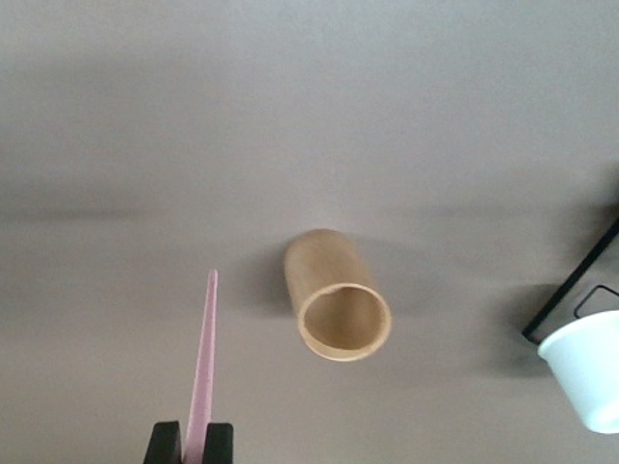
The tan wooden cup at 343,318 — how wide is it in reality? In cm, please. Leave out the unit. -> 7.6
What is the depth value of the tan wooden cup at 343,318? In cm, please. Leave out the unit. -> 53.4
